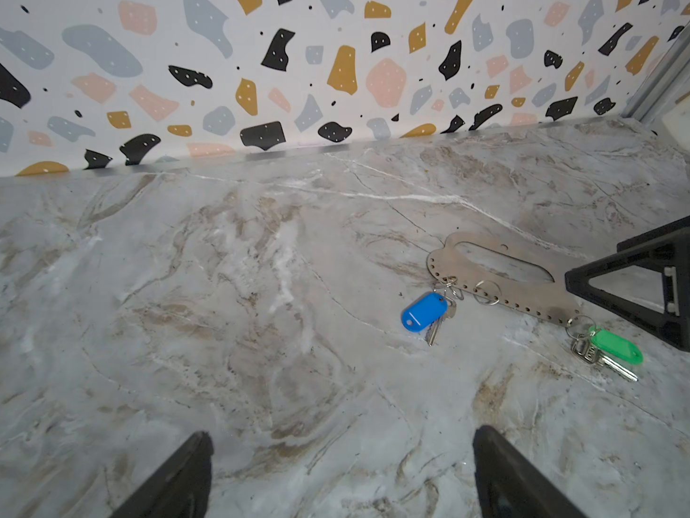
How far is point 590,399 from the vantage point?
263mm

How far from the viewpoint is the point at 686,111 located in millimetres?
198

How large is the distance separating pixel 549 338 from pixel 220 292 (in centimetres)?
30.5

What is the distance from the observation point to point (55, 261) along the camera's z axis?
290mm

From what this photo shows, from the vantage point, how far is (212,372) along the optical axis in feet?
0.805

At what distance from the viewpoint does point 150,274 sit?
11.48 inches

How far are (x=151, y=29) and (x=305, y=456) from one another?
0.390m

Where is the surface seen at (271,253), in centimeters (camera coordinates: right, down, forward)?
(-7.5, -0.4, 31.9)

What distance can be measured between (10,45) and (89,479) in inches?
14.07

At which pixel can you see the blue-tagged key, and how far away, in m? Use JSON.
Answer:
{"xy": [425, 311], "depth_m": 0.291}

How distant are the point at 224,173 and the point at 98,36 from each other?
0.158 metres

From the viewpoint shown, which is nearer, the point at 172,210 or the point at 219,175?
the point at 172,210

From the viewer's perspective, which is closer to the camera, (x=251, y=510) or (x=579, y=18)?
(x=251, y=510)

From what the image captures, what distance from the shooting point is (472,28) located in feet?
1.362

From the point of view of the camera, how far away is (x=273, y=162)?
1.322 feet

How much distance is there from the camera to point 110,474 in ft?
0.658

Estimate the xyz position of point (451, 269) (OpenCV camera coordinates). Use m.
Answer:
(0.110, 0.011, 0.329)

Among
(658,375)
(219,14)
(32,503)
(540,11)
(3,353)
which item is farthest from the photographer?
(540,11)
